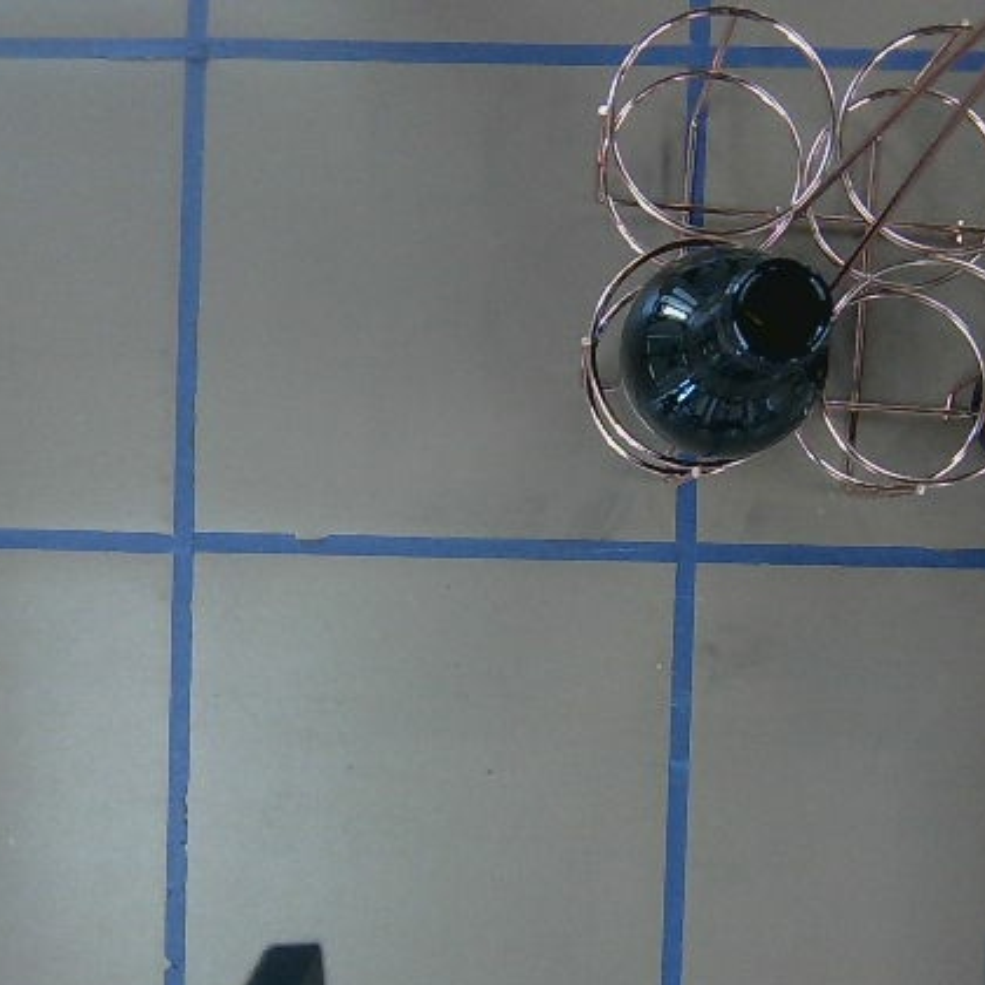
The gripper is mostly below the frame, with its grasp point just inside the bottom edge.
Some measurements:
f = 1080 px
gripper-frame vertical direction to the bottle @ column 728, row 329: up
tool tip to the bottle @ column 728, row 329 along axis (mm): 124
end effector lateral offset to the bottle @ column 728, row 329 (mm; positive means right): +28
